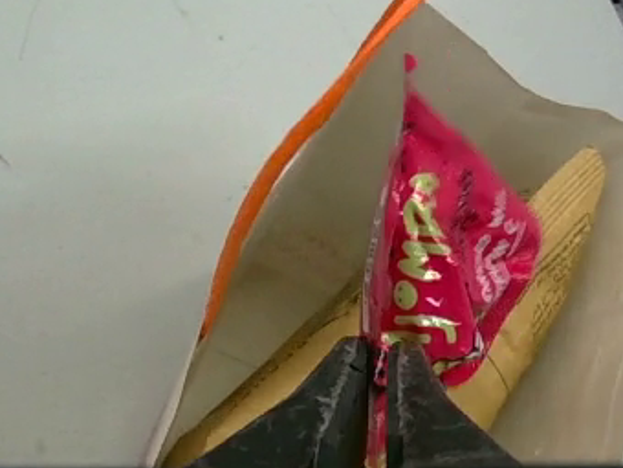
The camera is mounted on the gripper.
dist the surface at (x=576, y=279) to the surface at (x=138, y=114) ... 34 centimetres.
3D dist the surface at (x=57, y=445) to the surface at (x=305, y=445) ... 37 centimetres.
sensor-to-surface at (x=504, y=393) distance ... 25 centimetres.
which farther the surface at (x=138, y=114) or the surface at (x=305, y=445) ... The surface at (x=138, y=114).
